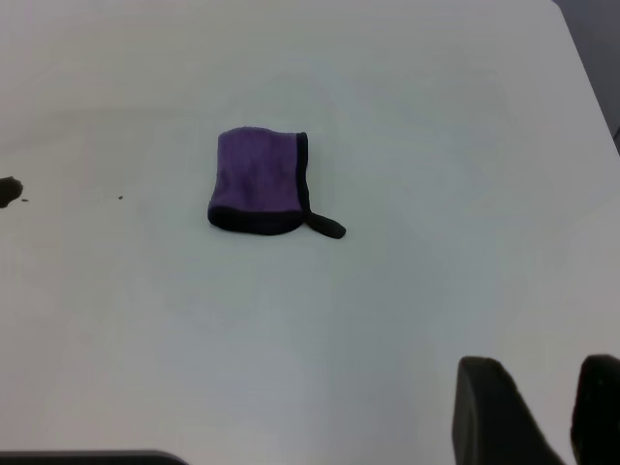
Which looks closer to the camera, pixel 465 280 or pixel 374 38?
pixel 465 280

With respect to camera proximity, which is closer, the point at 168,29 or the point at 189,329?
the point at 189,329

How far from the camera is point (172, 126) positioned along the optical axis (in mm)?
641

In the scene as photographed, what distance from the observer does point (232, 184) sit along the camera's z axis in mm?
574

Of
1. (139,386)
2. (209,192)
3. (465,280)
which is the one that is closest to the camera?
(139,386)

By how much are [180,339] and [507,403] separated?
0.427 m

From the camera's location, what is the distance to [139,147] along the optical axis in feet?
2.046

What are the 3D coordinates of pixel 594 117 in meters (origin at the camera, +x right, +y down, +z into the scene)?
(0.316, -0.131, 0.650)

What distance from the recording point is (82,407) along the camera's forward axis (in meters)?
0.470

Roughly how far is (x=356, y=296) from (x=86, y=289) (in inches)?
9.46

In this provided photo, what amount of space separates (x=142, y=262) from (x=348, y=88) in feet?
1.005

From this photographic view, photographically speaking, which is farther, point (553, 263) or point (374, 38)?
point (374, 38)

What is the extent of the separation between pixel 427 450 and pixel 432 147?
31.4 centimetres

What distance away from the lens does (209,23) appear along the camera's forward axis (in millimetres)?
739

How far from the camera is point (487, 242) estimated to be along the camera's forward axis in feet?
1.831

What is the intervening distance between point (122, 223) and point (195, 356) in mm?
160

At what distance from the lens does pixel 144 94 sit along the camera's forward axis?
0.669m

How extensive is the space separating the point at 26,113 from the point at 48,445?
36.9 cm

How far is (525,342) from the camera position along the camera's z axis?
0.501m

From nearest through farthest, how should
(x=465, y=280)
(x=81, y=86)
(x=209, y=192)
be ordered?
1. (x=465, y=280)
2. (x=209, y=192)
3. (x=81, y=86)

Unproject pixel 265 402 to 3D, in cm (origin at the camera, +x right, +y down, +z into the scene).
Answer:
(-3.1, 13.2, 47.1)

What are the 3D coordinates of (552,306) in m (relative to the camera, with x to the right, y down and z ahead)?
(0.217, 0.061, 0.521)

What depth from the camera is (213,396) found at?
18.65 inches
